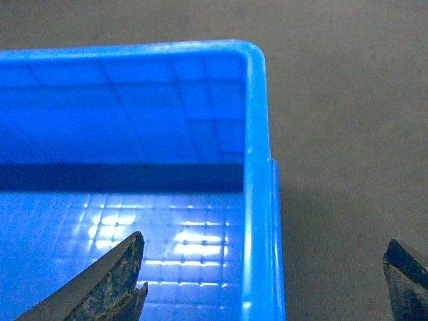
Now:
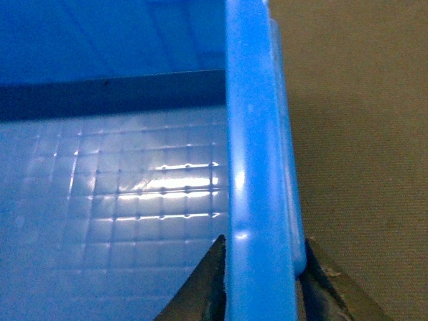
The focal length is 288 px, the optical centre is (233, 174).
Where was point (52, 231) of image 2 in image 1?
hidden
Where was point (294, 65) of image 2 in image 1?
[294, 162]
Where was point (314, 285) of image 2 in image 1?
on the gripper
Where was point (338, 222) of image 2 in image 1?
[327, 299]
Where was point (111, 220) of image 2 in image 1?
hidden
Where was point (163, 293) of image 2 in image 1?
out of view
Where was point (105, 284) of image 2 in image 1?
out of view
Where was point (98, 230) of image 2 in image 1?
hidden
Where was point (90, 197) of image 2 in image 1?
hidden
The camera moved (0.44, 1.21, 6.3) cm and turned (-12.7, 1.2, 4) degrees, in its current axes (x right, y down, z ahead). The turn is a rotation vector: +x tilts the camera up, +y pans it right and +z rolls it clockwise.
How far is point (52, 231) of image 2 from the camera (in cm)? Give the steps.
In image 1: hidden, so can't triangulate
Depth by eye ≈ 24.3 cm
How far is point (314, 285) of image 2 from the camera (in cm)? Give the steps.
In image 1: it moves with the camera, so can't triangulate
Depth by eye ≈ 8.2 cm
